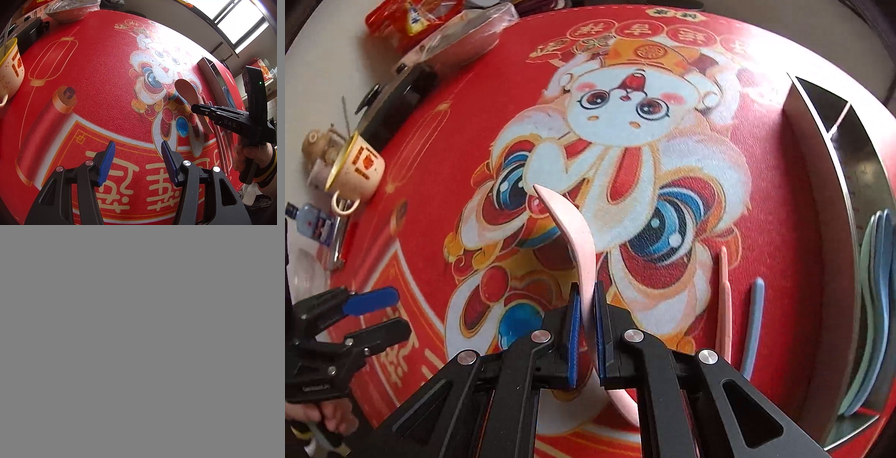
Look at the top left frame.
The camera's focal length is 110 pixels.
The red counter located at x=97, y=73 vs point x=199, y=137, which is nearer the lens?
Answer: the red counter located at x=97, y=73
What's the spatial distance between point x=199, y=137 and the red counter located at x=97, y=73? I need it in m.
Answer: 0.232 m
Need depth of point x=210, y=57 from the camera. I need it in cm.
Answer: 45.5 cm
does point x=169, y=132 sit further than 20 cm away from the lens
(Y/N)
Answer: N
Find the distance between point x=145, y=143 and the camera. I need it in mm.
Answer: 151 mm
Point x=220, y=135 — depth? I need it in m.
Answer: 0.210 m
